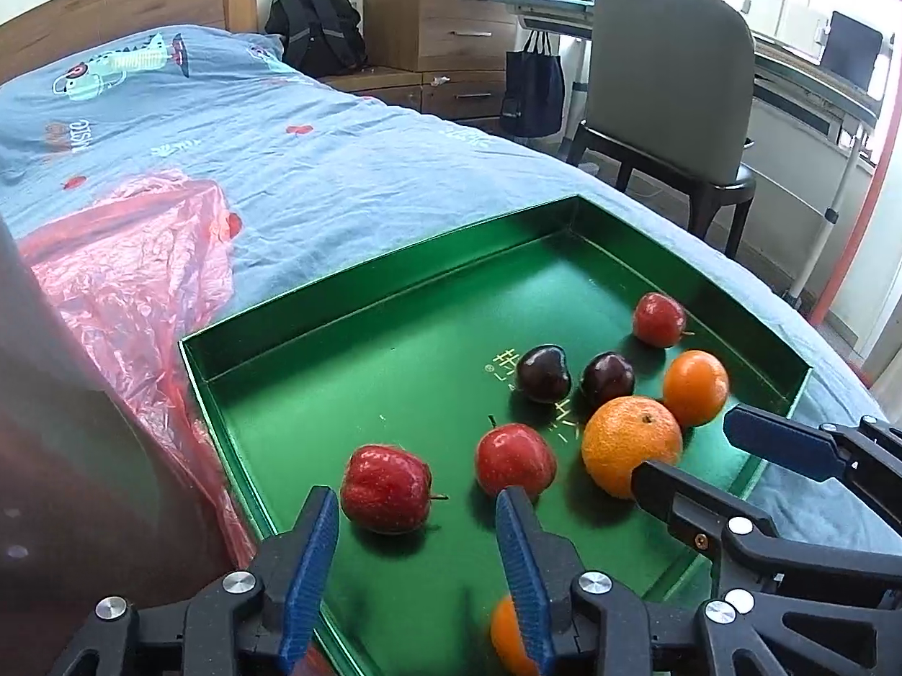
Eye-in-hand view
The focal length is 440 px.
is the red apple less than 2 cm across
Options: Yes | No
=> No
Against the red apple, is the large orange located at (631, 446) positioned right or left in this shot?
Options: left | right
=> right
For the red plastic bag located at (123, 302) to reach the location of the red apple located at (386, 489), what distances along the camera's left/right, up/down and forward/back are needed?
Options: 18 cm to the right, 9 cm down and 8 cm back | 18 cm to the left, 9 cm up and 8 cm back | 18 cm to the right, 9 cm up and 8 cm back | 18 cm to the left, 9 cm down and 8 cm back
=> 18 cm to the right, 9 cm down and 8 cm back
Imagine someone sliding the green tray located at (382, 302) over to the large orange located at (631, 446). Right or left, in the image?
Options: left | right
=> right
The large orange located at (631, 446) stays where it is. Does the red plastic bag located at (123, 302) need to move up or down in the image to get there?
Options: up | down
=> down
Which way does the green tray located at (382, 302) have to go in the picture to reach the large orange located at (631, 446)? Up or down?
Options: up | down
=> down
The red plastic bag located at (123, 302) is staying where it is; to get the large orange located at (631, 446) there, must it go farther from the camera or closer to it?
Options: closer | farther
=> farther
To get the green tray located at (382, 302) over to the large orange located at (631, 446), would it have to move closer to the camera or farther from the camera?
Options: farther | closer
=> closer
